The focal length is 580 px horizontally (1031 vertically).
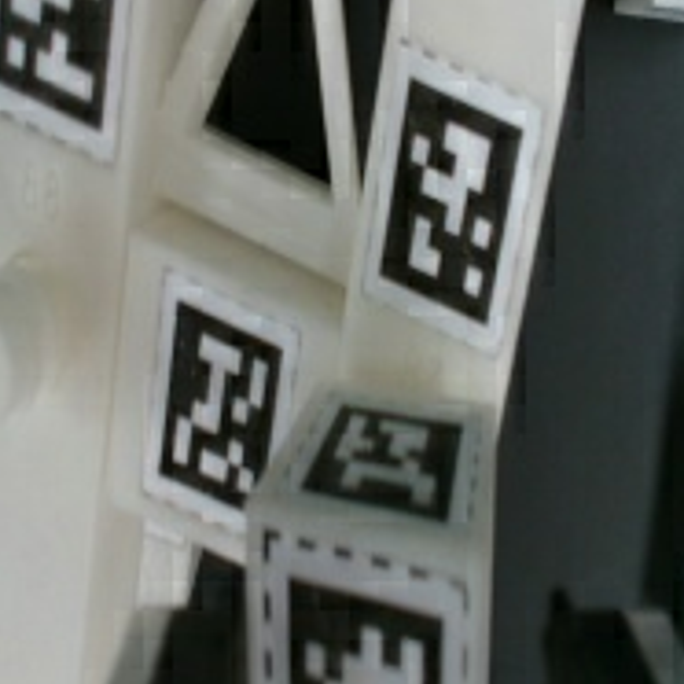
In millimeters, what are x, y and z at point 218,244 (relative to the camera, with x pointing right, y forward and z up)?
(-23, 110, 10)

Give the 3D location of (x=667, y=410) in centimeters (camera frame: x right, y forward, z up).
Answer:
(11.4, 20.2, -1.3)

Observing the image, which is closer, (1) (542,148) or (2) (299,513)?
(2) (299,513)

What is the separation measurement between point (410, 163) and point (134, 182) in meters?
0.050

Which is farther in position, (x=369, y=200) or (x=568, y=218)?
(x=568, y=218)

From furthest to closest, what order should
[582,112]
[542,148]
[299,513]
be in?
[582,112] → [542,148] → [299,513]

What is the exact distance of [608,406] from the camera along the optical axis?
8.02 inches

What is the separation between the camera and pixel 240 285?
4.21 inches

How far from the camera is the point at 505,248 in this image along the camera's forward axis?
0.332ft

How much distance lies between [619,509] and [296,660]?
169 millimetres

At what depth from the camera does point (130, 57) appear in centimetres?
10.3

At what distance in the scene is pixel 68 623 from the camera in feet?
0.386

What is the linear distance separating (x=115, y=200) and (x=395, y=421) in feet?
0.190

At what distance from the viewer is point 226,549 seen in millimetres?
113

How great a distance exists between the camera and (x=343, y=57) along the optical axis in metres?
0.109

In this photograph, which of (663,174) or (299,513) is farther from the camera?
(663,174)

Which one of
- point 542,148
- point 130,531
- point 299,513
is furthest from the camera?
point 130,531

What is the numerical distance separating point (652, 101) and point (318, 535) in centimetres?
16.4

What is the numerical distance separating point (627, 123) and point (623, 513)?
0.257ft

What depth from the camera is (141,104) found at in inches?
4.15

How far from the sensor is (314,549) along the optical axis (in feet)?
0.250

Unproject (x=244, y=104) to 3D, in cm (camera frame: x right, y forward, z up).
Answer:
(-3.3, 19.9, 4.6)

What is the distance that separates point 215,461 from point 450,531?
5.4 centimetres
